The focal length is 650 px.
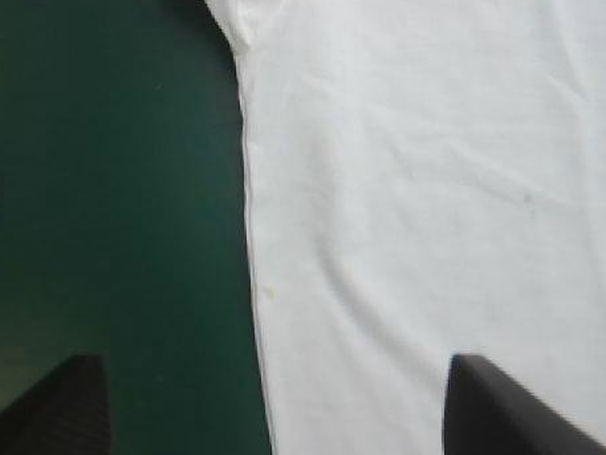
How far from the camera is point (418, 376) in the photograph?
0.293 meters

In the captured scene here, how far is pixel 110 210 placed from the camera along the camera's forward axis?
30.2 centimetres

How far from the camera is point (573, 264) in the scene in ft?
0.988

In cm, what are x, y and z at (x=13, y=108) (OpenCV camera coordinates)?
(-13.7, -5.7, 30.7)

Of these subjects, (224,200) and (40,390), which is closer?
(40,390)

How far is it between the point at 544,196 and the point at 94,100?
0.213m

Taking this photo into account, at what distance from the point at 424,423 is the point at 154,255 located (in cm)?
14.2

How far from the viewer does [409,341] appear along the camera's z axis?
29.5 cm

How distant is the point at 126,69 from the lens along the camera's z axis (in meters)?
0.310

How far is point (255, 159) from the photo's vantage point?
0.305 m

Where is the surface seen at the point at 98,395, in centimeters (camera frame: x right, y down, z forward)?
(-3.5, 2.9, 11.1)

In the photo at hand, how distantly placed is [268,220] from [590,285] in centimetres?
14.7

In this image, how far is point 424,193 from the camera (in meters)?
0.303

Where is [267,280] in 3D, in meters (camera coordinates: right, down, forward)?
(-0.016, 0.024, 0.296)

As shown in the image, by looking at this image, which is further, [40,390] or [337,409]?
[337,409]

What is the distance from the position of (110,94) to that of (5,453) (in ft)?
0.821

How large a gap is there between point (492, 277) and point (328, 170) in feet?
0.290

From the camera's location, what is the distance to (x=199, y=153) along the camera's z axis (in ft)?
1.003

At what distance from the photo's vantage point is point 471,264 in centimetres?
30.0

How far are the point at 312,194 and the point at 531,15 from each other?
0.133 m

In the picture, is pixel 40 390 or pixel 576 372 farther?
pixel 576 372
